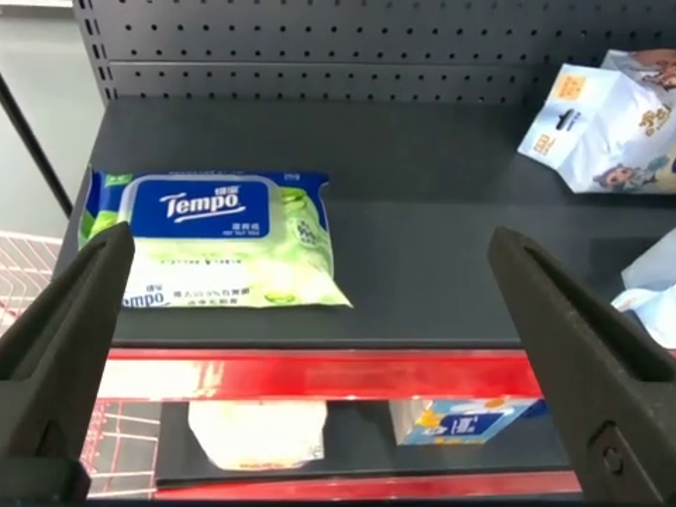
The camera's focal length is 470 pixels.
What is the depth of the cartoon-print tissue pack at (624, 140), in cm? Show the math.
Physical size ≈ 11.6 cm
Edges: (624, 52), (624, 192)
Size in pixels = 192 - 52 = 140 px
Depth = focal length × physical size / size in pixels = 470 × 11.6 / 140 = 38.9 cm
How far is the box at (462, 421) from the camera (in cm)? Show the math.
Physical size ≈ 14.9 cm
Edges: (393, 421), (511, 421)
Size in pixels = 511 - 393 = 118 px
Depth = focal length × physical size / size in pixels = 470 × 14.9 / 118 = 59.3 cm
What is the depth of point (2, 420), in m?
0.070
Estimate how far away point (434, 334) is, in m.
0.332
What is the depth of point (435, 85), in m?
0.480
